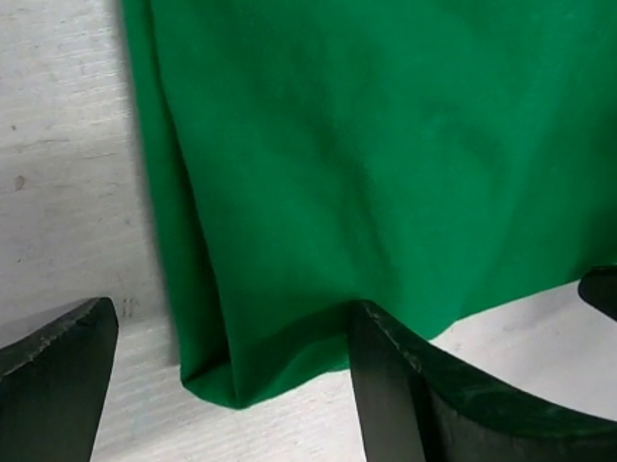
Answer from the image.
the surface at 100,378 range from camera: 5 in
the surface at 83,16 depth (from camera): 4 in
sensor-to-surface at 556,426 distance: 3 in
foreground pick, the surface at 526,388 vs the surface at 65,42: The surface at 65,42
the surface at 83,16 ↔ the surface at 556,426 distance: 4 in
estimated depth of the surface at 564,368: 12 in
